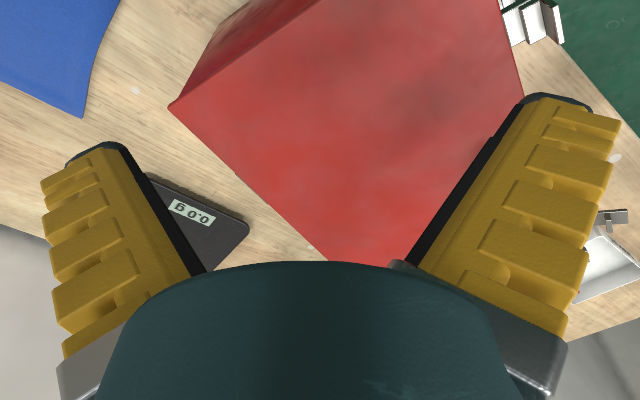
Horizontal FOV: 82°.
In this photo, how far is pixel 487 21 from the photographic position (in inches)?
7.95

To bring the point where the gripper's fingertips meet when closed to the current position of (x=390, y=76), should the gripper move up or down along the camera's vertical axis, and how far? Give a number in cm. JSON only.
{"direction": "up", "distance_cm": 6.3}

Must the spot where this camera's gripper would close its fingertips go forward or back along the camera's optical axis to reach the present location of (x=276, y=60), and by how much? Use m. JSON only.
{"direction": "forward", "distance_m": 0.101}

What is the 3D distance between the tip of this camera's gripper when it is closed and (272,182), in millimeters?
175

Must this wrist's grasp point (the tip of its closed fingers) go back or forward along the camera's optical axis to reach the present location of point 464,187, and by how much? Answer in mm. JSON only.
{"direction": "back", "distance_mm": 38}

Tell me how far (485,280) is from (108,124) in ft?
1.528

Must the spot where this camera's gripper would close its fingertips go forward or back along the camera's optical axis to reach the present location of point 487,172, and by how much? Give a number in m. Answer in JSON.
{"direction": "back", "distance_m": 0.037}

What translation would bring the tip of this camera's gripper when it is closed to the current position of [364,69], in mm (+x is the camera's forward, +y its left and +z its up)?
(105, -28, 66)

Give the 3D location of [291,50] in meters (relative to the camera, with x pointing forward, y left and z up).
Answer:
(0.214, 0.017, 0.088)

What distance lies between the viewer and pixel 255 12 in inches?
10.89

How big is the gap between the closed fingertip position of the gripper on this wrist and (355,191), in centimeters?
17.9

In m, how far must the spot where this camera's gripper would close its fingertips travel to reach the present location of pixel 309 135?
0.143

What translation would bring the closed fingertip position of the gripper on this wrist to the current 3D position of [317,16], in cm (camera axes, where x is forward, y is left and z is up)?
(8.3, 0.0, 8.7)

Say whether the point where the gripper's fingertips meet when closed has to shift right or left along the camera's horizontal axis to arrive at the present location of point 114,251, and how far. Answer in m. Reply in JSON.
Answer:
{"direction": "left", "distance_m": 0.043}

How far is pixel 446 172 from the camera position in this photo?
0.279 m

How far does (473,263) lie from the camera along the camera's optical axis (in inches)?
2.50

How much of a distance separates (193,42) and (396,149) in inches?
9.16

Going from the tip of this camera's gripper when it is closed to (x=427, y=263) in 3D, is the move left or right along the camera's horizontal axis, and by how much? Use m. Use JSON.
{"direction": "right", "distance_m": 0.020}

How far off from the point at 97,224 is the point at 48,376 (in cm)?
57.1

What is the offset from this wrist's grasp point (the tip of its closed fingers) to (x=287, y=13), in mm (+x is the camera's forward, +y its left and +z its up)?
(102, 19, 98)
